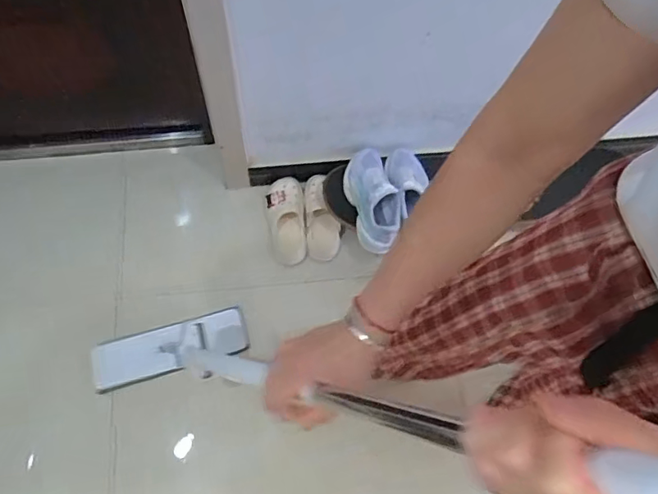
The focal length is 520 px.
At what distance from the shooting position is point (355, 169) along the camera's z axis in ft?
3.982

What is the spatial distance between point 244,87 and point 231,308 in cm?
51.9

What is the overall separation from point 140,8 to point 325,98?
44.0 cm

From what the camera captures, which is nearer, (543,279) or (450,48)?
(543,279)

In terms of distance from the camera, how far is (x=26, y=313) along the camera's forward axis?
1250 millimetres

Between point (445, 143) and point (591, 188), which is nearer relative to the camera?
point (591, 188)

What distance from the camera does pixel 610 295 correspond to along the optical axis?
1.770 feet

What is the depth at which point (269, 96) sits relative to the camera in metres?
1.013

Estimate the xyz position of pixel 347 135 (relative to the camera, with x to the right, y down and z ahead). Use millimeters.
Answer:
(41, -259, 1194)

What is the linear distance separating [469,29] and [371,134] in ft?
1.003

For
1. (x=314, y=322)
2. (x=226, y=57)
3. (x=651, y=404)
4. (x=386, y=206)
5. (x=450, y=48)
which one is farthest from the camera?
(x=314, y=322)

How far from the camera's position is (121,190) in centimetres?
137.0

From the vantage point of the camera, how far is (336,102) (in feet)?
3.539

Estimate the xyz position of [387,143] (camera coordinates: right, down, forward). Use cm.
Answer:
(13.8, -24.9, 123.7)

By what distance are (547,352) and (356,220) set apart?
0.627 meters

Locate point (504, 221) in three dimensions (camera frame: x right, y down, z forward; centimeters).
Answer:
(13.8, -2.1, 42.3)

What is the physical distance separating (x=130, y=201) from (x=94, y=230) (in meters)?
0.122

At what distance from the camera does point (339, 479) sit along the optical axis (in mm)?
1186

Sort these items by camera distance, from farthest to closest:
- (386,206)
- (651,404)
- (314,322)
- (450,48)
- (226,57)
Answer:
1. (314,322)
2. (386,206)
3. (450,48)
4. (226,57)
5. (651,404)

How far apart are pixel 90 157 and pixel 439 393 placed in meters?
1.051

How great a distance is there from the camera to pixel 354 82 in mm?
1025

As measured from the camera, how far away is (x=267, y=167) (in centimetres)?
126.4

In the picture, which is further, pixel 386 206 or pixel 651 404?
pixel 386 206
